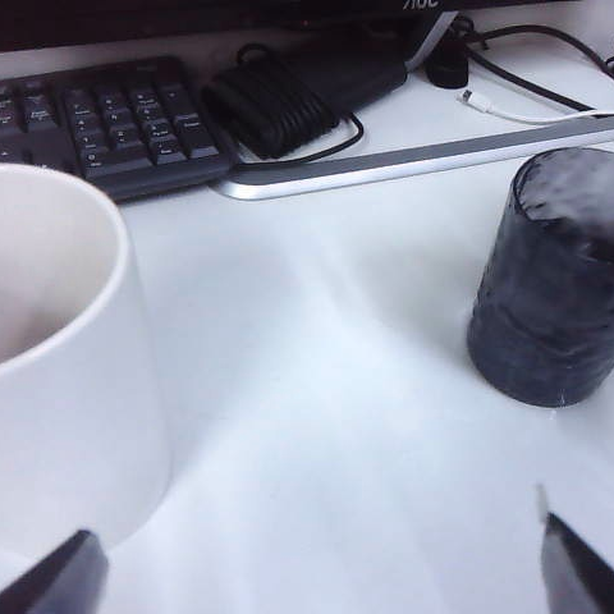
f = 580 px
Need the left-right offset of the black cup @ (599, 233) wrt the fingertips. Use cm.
Right: 11.1 centimeters
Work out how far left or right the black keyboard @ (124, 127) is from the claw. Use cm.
Left: 14.3 centimeters
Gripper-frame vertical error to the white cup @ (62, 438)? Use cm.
Down: 2.8 centimeters
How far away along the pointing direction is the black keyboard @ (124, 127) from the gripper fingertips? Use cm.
Approximately 29.5 centimeters
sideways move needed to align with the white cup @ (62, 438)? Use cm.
Left: 7.5 centimeters
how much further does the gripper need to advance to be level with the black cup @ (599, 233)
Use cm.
Approximately 18.6 centimeters
